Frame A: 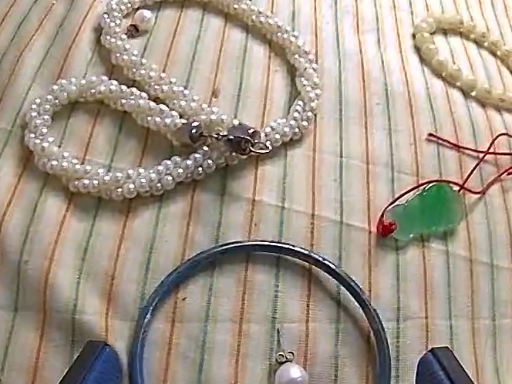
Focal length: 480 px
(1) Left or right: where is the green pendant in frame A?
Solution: right
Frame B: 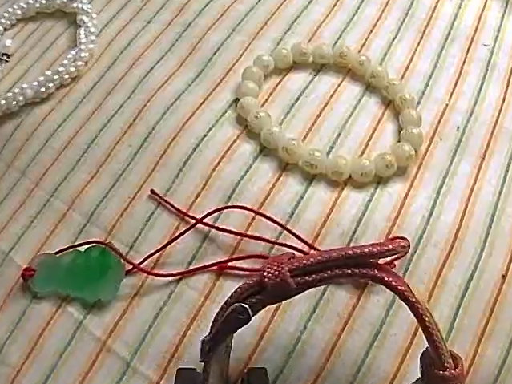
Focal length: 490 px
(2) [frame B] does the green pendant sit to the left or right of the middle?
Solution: left
